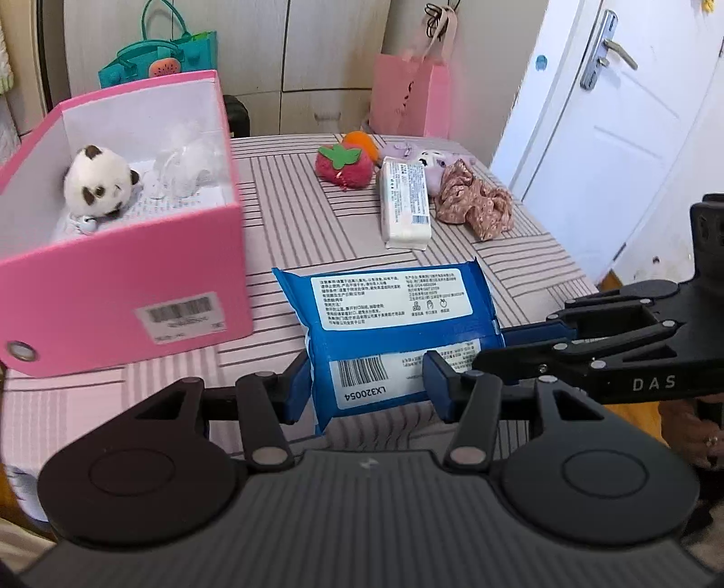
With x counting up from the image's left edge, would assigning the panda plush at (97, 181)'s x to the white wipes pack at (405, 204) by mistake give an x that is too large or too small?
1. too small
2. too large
1
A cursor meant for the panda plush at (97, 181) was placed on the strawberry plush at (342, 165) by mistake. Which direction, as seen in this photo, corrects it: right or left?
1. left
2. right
1
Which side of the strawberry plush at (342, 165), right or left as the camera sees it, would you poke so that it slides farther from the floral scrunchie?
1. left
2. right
2
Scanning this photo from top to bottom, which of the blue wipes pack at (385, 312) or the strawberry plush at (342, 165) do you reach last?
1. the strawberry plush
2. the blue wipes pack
2
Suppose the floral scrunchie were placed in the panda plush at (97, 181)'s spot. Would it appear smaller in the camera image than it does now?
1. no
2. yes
1
